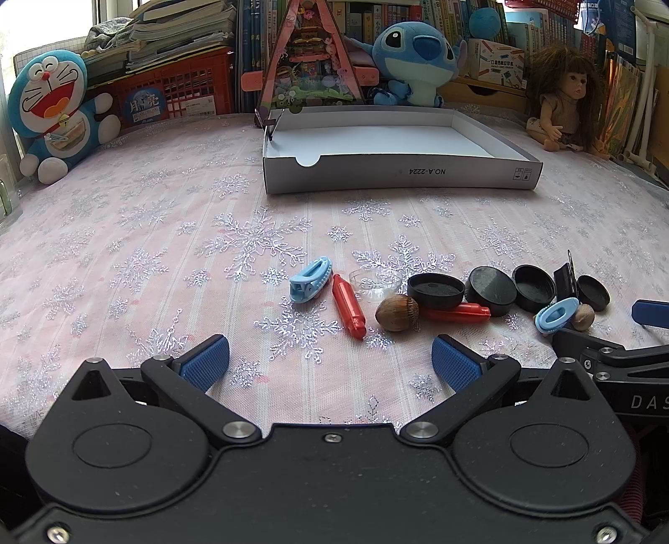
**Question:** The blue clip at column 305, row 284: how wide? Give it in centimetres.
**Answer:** Probably around 1.6 centimeters.

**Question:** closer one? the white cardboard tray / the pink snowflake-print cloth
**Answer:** The pink snowflake-print cloth is closer.

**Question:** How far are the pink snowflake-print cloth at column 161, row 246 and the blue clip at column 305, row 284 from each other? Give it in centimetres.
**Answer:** Somewhere around 12.9 centimeters.

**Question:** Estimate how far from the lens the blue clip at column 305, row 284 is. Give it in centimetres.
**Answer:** The depth is 17.3 centimeters.

